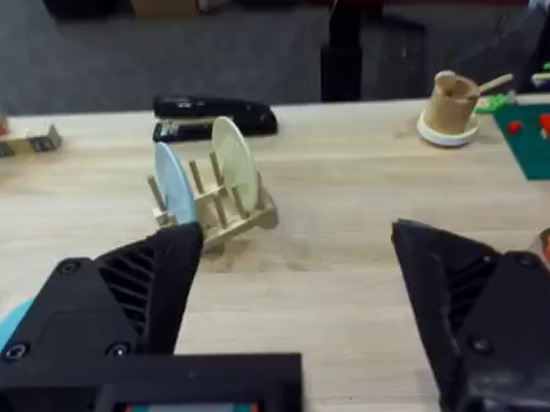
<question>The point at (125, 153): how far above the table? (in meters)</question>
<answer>Its height is 0.000 meters.</answer>
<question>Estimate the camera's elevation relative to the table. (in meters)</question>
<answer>It's 0.391 meters up.</answer>
